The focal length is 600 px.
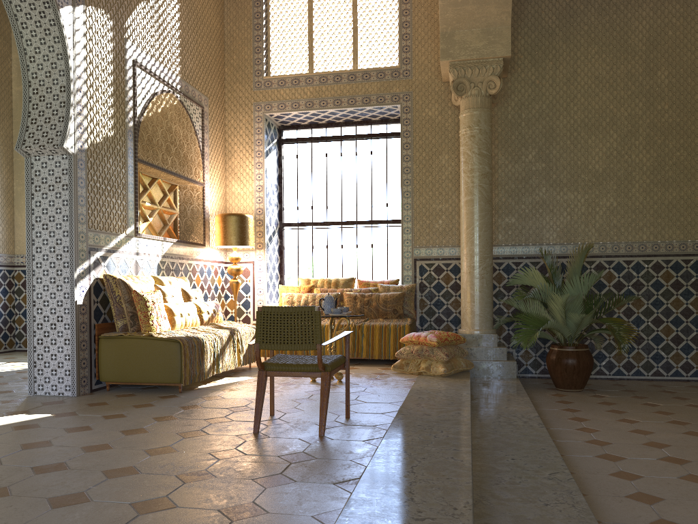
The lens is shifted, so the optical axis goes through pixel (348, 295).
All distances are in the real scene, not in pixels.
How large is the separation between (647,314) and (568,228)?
83.5 inches

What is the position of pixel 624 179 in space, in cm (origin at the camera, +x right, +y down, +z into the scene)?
(506, -213, 1110)

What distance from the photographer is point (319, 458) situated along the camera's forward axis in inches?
191

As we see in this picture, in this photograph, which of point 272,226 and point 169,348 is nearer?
point 169,348

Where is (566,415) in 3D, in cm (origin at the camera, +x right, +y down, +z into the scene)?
(293, 162, 813)

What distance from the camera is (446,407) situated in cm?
690

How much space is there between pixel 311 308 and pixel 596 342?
7498 millimetres

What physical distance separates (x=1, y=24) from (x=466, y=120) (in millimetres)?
10444

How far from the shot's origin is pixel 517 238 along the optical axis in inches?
452

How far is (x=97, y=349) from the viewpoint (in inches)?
319

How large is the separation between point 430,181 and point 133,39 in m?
5.75

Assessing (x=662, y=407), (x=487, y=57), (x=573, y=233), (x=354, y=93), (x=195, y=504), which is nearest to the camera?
(x=195, y=504)

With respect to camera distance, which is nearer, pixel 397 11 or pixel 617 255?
pixel 617 255

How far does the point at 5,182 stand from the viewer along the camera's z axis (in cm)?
1335

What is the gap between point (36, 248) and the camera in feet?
25.7

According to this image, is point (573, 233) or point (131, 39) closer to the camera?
point (131, 39)

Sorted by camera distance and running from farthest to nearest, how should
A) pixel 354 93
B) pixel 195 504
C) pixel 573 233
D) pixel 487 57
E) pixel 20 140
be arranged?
pixel 354 93 → pixel 573 233 → pixel 487 57 → pixel 20 140 → pixel 195 504

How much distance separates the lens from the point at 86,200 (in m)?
7.99

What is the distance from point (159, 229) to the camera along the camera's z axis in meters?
10.5

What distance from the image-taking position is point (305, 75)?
12236mm

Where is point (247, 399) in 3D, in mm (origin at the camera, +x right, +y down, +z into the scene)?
(-1265, 1287, 7493)

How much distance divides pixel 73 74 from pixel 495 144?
738cm

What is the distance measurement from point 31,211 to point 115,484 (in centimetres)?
495
